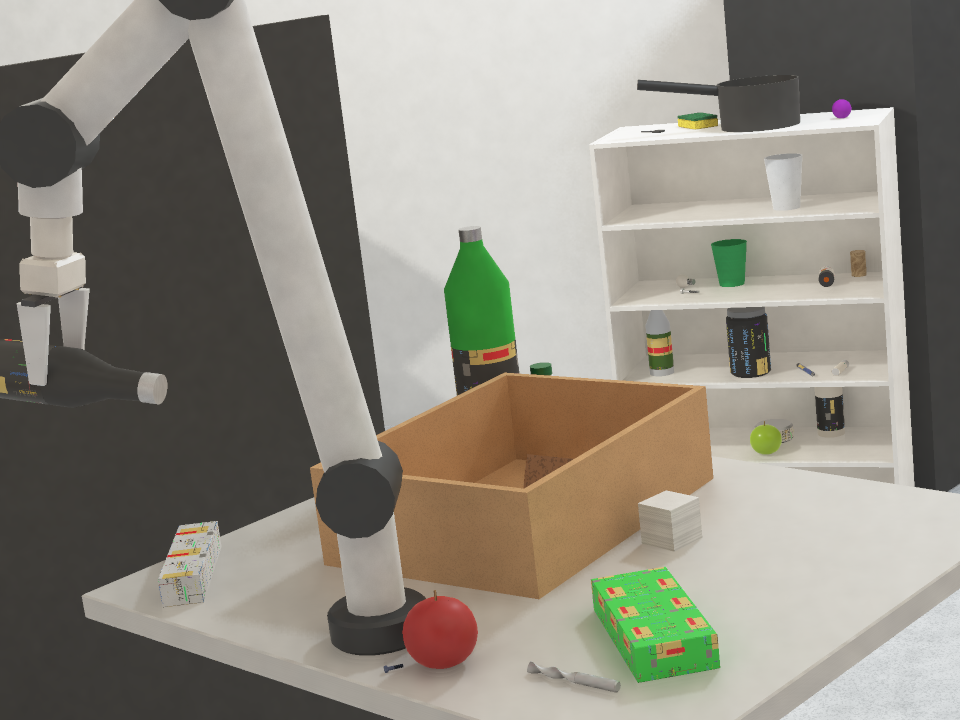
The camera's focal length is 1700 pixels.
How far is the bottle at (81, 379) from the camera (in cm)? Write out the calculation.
Real size ≈ 5.5 cm
Opposite edges: (78, 406), (85, 351)
Apparent size = √((85 − 78)² + (406 − 351)²) = 55 px
Depth = focal length × real size ÷ apparent size = 1700 × 5.5 ÷ 55 = 170.0 cm
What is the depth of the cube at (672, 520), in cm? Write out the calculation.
Real size ≈ 6.7 cm
Opposite edges: (640, 523), (700, 518)
Apparent size = √((700 − 640)² + (523 − 518)²) = 60 px
Depth = focal length × real size ÷ apparent size = 1700 × 6.7 ÷ 60 = 189.8 cm
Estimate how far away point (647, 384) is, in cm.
212.7
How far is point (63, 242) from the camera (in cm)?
165.8
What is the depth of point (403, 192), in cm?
474.9
